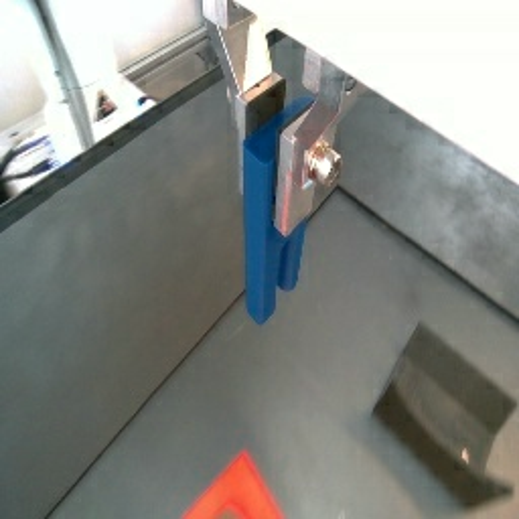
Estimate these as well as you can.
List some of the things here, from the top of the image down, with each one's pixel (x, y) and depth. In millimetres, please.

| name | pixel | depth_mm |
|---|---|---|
| dark gray curved block | [434, 400] | 391 |
| red plastic object | [240, 491] | 307 |

